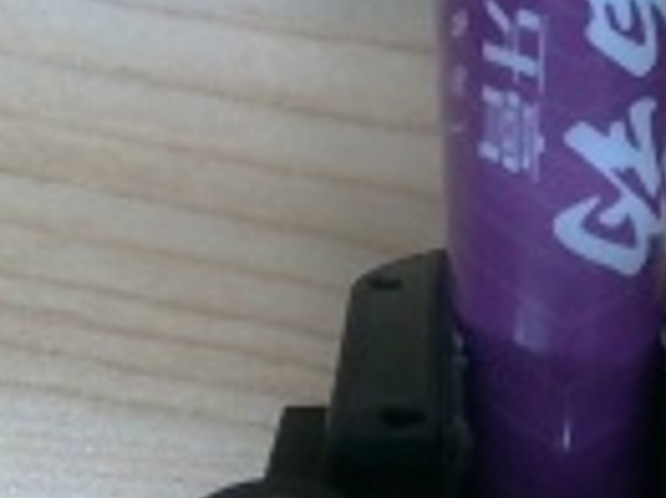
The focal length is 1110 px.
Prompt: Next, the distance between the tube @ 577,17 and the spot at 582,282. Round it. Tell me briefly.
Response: 0.02 meters

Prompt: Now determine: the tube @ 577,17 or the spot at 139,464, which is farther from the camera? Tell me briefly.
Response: The spot at 139,464 is farther.

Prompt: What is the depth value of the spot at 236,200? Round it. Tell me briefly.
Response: Looks like 0.13 meters.

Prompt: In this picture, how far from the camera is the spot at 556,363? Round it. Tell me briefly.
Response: It's roughly 0.08 meters from the lens.

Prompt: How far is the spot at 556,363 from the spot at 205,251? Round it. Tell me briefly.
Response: About 0.06 meters.

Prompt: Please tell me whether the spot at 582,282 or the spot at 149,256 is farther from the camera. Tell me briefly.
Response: The spot at 149,256.

